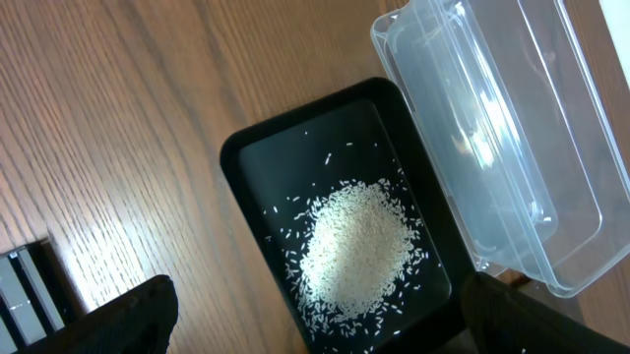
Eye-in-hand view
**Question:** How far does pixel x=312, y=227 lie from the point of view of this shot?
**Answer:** 12.6 in.

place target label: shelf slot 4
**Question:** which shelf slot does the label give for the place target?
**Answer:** slot 4

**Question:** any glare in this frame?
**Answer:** Yes, there are bright reflections on the wood at lower left and on the clear plastic.

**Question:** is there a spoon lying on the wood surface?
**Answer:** no, no spoon there

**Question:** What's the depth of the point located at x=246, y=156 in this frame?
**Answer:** 12.0 in.

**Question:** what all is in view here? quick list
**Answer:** black tray, white rice-like grains, clear plastic containers, wood-grain surface, dark gripper parts, a dark slatted object at lower left

